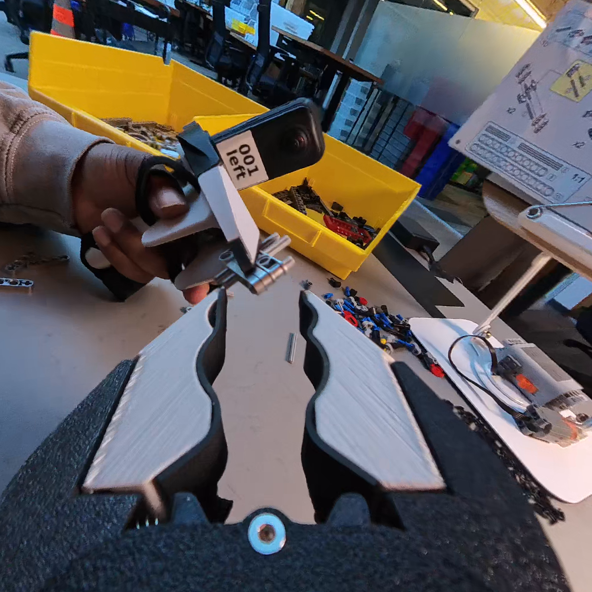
How much more depth does the spot at pixel (539, 205) have than the spot at pixel (134, 334)? No need to be exact.
=> 9 cm
What depth would a depth sensor at the camera report for the spot at pixel (272, 246)? No need to be exact.
=> 15 cm
Am I right that the spot at pixel (589, 465) is closer to the camera than the spot at pixel (143, 213), or not? (Y/N)
=> N
When you look at this picture and think about how far things are from the camera, which would you say is nearer, the spot at pixel (478, 487) or the spot at pixel (59, 16)?
=> The spot at pixel (478, 487)
